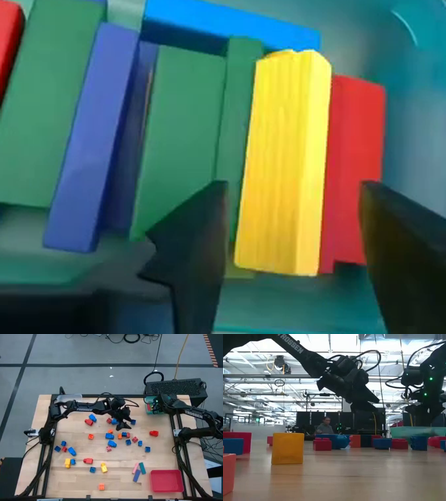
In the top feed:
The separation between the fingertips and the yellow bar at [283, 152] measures 3.0 centimetres.
